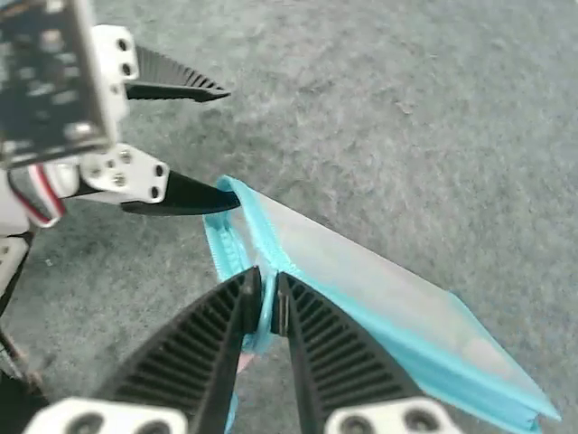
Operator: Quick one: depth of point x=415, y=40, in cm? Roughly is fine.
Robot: 36 cm.
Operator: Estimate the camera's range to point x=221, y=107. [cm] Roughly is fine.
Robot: 32 cm.
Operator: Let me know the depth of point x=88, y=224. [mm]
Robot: 285 mm.
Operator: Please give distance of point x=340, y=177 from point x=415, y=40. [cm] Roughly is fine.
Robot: 15 cm.
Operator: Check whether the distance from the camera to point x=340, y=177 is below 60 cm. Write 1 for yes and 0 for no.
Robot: 1
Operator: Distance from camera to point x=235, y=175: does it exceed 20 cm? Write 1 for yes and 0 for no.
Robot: 1
